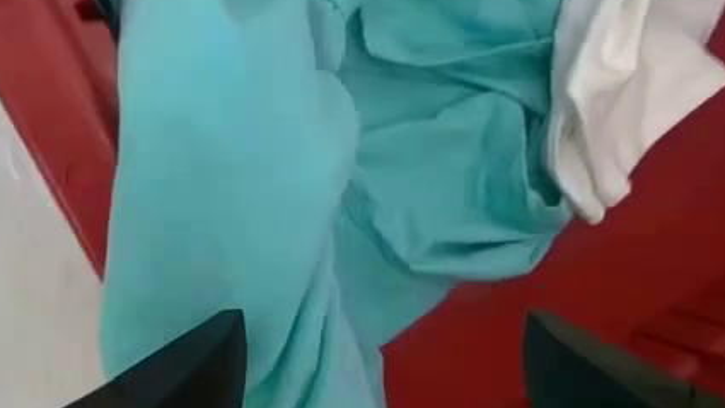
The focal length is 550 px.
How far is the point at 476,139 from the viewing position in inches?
12.49

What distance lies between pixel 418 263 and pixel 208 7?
0.676 ft

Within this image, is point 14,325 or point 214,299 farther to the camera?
point 14,325

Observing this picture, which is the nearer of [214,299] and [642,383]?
[642,383]

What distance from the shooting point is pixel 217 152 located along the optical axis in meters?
0.121

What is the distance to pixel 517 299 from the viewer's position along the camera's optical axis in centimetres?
33.8

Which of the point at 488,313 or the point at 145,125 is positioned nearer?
the point at 145,125

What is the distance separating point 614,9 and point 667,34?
0.056 metres

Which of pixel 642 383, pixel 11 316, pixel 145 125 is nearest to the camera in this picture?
pixel 642 383

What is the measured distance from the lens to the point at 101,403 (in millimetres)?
63

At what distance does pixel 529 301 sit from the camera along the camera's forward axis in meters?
0.340

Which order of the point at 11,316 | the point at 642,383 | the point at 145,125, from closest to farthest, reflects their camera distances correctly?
the point at 642,383 < the point at 145,125 < the point at 11,316

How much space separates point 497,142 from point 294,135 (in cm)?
20.9

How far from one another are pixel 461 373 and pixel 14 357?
0.843 ft

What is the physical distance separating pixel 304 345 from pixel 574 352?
63mm

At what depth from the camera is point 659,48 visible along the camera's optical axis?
33.8 centimetres

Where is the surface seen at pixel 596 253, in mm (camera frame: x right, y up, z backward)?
(147, -32, -357)

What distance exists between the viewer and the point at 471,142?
12.46 inches

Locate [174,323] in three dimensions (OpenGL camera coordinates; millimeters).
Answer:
(-40, -26, -115)

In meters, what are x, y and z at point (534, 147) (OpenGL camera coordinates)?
(0.097, 0.031, -0.323)

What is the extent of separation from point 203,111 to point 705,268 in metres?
0.377

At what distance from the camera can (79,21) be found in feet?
0.363

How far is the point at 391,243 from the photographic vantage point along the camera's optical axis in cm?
29.8
